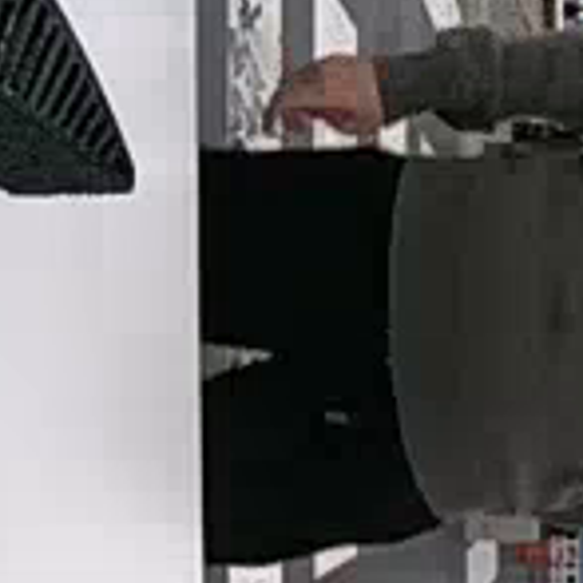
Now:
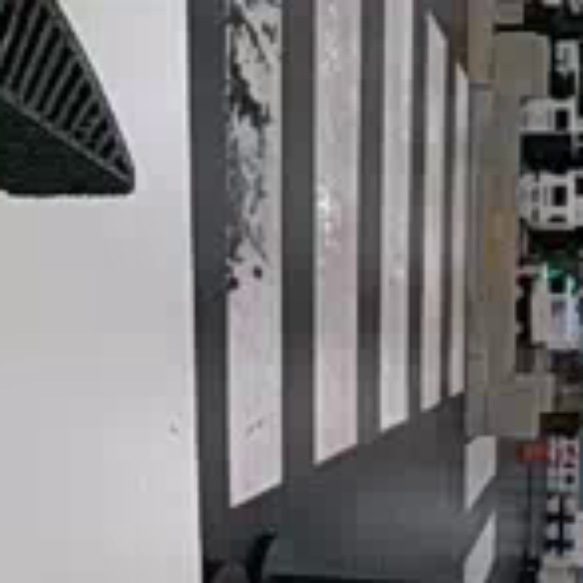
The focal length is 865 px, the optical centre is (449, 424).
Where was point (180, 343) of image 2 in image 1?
[189, 502]
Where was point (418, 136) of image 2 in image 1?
hidden
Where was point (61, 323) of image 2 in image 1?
[73, 500]
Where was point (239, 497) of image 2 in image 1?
out of view
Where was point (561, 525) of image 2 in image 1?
out of view
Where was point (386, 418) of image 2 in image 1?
hidden
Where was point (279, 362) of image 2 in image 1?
hidden
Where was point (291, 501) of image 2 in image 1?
out of view
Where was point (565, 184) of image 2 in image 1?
hidden
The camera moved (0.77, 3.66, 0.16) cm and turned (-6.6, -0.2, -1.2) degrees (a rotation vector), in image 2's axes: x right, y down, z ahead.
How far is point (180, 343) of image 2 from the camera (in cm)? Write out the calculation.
Match in image 1: (189, 502)
Lens distortion: small
With the camera's turn undone = (189, 502) rotated by (6.6, 0.2, 1.2) degrees = (193, 397)
Parallax in y = 397 - 343 = 54 px
Pixels from centre = 397 - 424 = -27 px
Depth = (focal length · move down - pixels from centre · move ahead) / parallax = (865 · 3.66 - (-27) · 0.16) / 54 = (3165.9 - (-4.32)) / 54 = 3170.22 / 54 = 58.7 cm
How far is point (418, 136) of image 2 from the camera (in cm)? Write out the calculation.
Match in image 1: hidden, so can't triangulate
Depth ≈ 462.2 cm
